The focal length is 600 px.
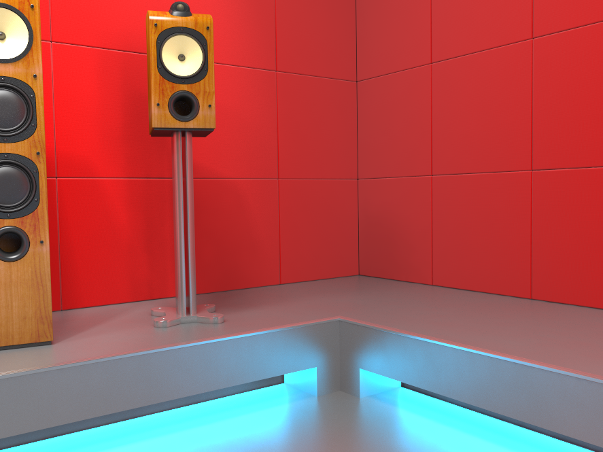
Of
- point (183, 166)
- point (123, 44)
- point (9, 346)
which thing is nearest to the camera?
point (9, 346)

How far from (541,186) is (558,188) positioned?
2.8 inches

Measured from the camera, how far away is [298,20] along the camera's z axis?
113 inches

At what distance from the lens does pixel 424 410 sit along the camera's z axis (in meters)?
1.85

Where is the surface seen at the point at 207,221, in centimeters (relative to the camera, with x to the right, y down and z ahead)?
(-41, -2, 262)

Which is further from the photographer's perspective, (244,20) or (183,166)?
(244,20)

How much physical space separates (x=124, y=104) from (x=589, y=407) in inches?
75.4

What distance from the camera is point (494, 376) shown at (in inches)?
61.1

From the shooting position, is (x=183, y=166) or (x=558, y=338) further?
(x=183, y=166)

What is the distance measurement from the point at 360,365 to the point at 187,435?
1.97 ft

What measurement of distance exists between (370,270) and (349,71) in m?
1.02

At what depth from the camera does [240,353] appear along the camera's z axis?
71.6 inches

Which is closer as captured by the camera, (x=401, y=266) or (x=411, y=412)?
(x=411, y=412)

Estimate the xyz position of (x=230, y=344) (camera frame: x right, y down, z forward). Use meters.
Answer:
(-0.21, 0.36, 1.80)

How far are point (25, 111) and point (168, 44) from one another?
50 cm

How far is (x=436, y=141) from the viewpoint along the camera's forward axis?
106 inches

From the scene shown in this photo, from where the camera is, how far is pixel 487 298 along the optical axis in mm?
2403

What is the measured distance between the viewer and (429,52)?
271cm

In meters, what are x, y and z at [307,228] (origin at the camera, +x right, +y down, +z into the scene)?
(0.03, 0.01, 2.94)

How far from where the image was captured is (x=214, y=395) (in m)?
2.00

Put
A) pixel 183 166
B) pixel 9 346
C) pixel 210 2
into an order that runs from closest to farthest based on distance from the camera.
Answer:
pixel 9 346, pixel 183 166, pixel 210 2

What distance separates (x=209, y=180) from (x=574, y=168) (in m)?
1.45

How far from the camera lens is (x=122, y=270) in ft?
7.87
